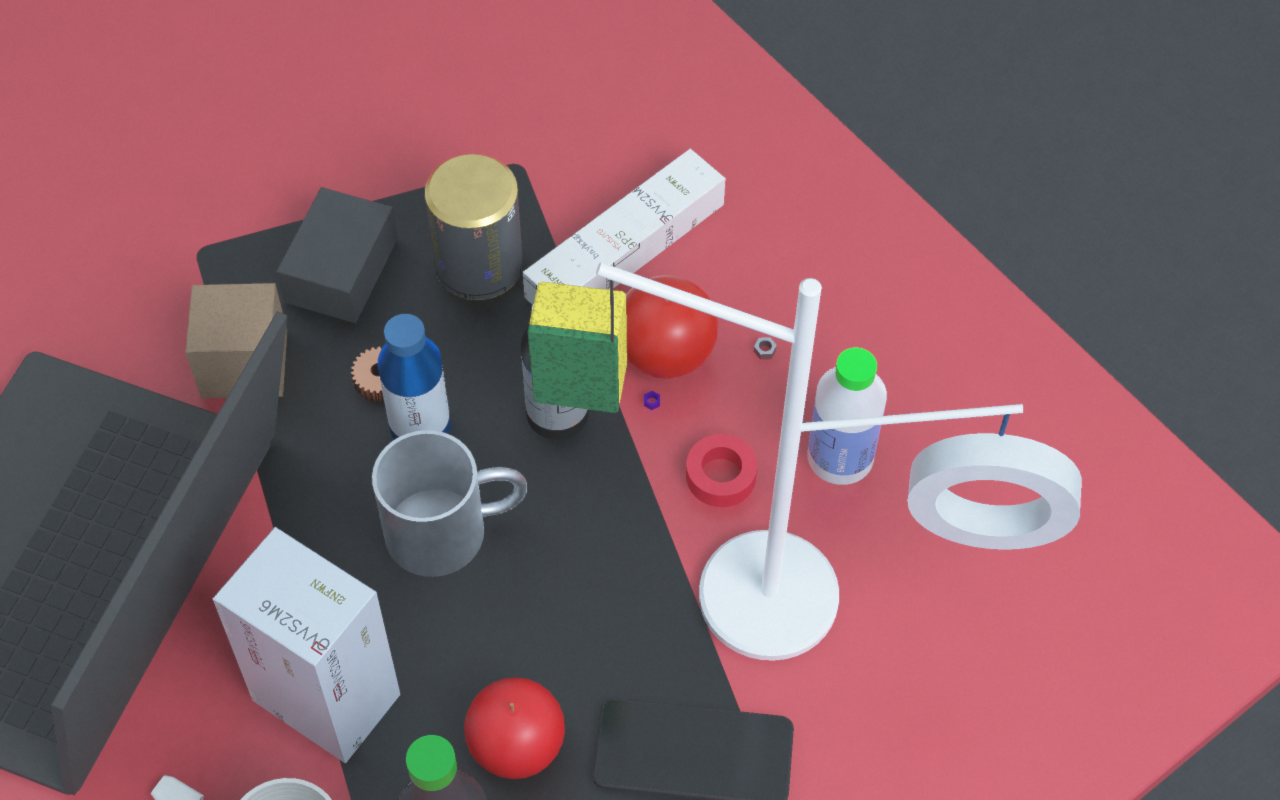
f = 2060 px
Going straight from the nut seen at (765, 353) to the laptop seen at (89, 531) covers 55 cm.
The estimated distance from the box seen at (228, 332) to the surface at (56, 568) is 22 cm.
Looking through the camera, the surface at (260, 438) is about 159 cm away.
The distance from the camera to the surface at (333, 244) is 169 cm.
